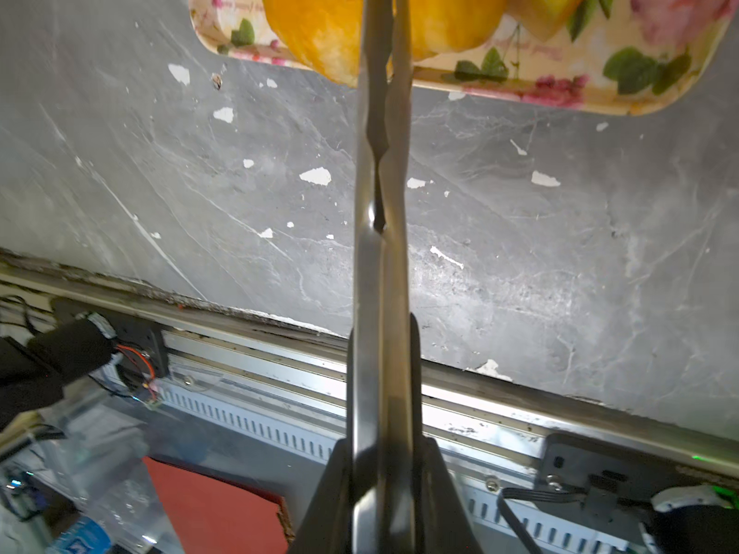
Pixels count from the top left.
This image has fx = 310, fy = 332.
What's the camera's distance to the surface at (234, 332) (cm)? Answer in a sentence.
The depth of the surface at (234, 332) is 32.8 cm.
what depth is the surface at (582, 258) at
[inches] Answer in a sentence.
The distance from the camera to the surface at (582, 258) is 7.5 in.
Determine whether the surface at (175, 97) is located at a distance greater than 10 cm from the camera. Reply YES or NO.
YES
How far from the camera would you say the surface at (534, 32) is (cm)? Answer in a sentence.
The surface at (534, 32) has a depth from the camera of 15.8 cm.
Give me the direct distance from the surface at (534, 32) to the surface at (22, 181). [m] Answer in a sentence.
In the real scene, the surface at (534, 32) and the surface at (22, 181) are separated by 0.547 m, point to point.
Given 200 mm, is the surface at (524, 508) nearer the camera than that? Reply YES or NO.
NO
